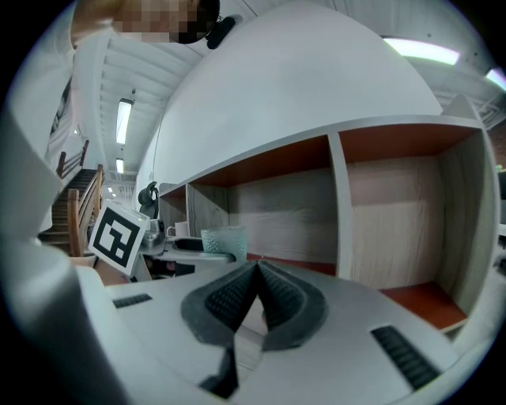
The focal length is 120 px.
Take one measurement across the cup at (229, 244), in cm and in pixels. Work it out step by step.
Actual span ≈ 6.8 cm
Opposite edges: (202, 244), (247, 244)
Span in pixels = 247 - 202 = 45 px
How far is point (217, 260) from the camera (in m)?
0.14
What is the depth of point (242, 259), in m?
0.17
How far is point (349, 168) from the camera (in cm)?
19.3
